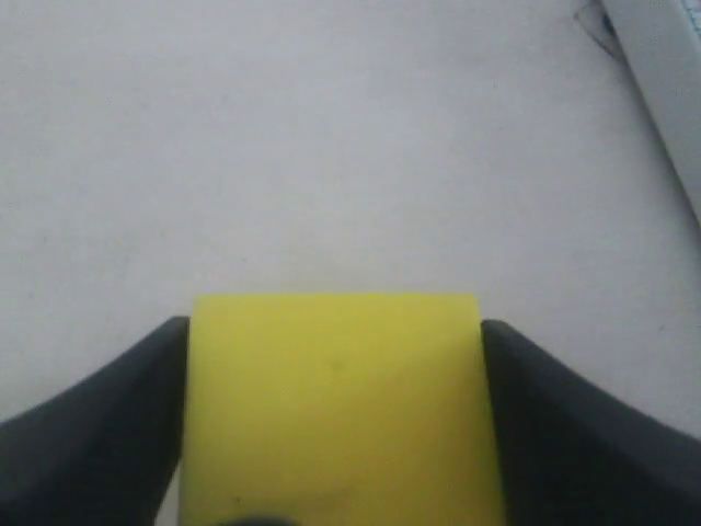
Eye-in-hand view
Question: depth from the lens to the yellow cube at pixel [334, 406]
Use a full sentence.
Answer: Measured from the camera, the yellow cube at pixel [334, 406] is 0.108 metres away.

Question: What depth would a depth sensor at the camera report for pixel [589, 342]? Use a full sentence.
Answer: Along the camera's viewing axis, pixel [589, 342] is 0.186 metres out.

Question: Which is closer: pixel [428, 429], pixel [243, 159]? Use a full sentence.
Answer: Comparing pixel [428, 429] and pixel [243, 159], the smaller distance from the camera belongs to pixel [428, 429].

